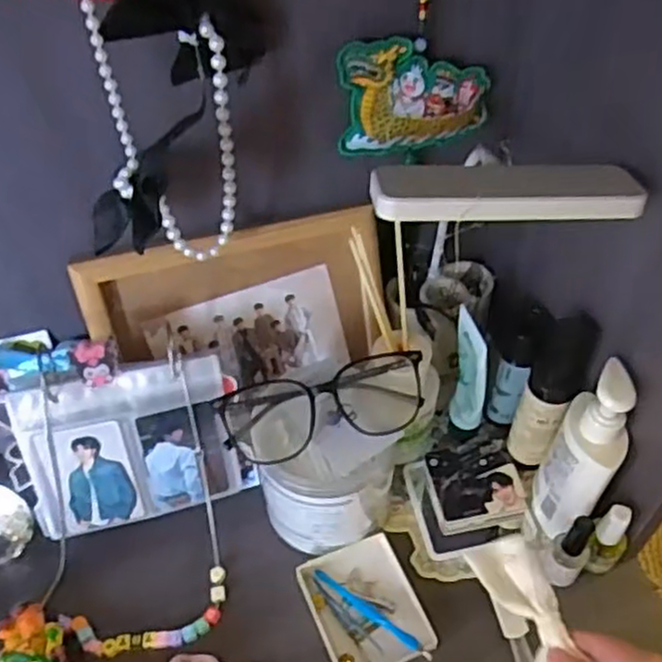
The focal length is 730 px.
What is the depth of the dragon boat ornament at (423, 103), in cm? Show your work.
Edge pixels: (338, 82), (490, 82)
Physical size ~ 10.3 cm
Size in pixels = 490 - 338 = 152 px
Distance from the camera = focal length * physical size / size in pixels = 730 * 10.3 / 152 = 49.5 cm
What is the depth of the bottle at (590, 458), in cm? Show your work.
Edge pixels: (627, 370), (545, 535)
Physical size ~ 13.3 cm
Size in pixels = sqrt((627 - 545)**2 + (535 - 370)**2) = 184 px
Distance from the camera = focal length * physical size / size in pixels = 730 * 13.3 / 184 = 52.8 cm
